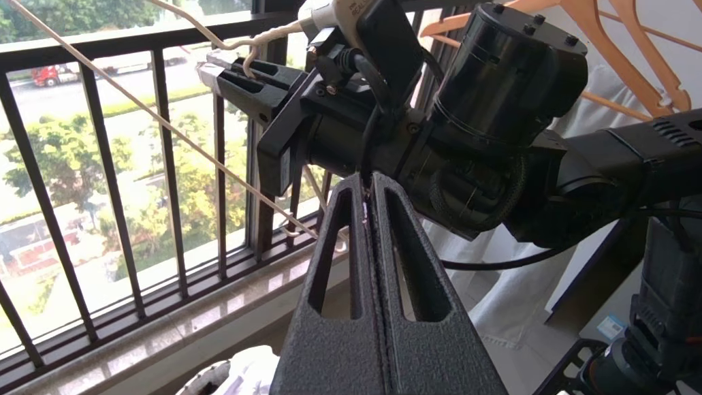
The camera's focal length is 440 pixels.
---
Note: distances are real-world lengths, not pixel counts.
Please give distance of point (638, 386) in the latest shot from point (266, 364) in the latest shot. 82.7 cm
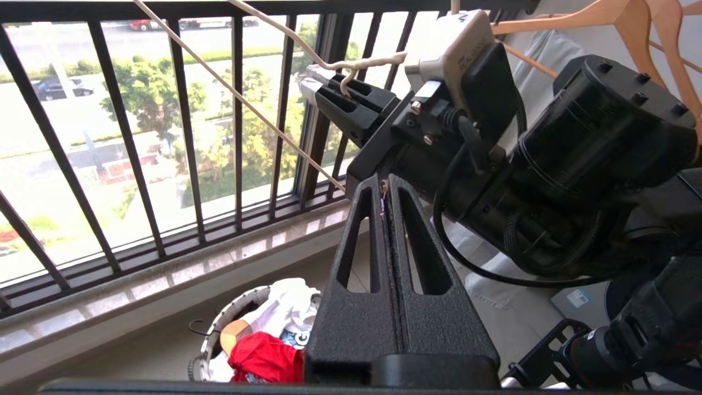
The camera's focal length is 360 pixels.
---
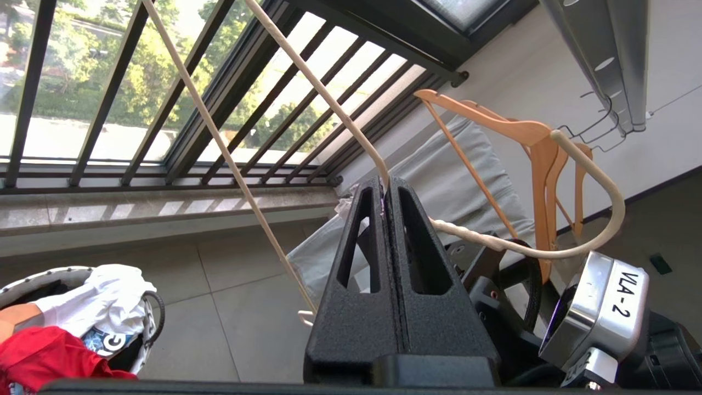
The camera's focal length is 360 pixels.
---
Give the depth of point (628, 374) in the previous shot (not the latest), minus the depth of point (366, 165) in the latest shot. -117.9 cm
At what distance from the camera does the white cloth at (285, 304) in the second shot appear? 113.1 cm
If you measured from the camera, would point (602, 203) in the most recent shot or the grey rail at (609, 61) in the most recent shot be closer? the grey rail at (609, 61) in the most recent shot
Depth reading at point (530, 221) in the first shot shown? 28.2 cm
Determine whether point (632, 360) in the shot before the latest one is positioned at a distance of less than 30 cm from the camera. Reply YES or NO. NO
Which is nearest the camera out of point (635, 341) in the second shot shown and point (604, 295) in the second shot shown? point (635, 341) in the second shot shown
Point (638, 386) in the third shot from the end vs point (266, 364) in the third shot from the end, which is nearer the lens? point (638, 386) in the third shot from the end
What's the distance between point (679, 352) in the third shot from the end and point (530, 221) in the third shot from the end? 43.4 cm
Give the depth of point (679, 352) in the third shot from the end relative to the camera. 55.4 cm
